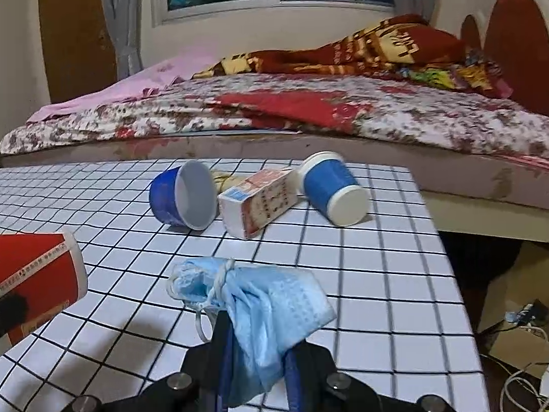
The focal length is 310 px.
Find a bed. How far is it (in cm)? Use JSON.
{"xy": [302, 114], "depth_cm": 57.3}
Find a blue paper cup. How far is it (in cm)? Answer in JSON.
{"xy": [333, 188], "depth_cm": 34.1}
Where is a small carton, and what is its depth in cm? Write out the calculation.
Position in the image: (259, 203)
Edge pixels: (247, 178), (272, 221)
Size in pixels = sqrt((272 - 247)^2 + (221 - 178)^2) = 50 px
True size ≈ 6.0 cm
Depth = focal length * true size / size in pixels = 310 * 6.0 / 50 = 37.2 cm
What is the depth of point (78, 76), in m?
1.96
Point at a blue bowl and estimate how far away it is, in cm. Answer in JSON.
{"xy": [183, 195], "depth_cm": 34.3}
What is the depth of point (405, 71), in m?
1.08
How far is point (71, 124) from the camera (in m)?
0.70
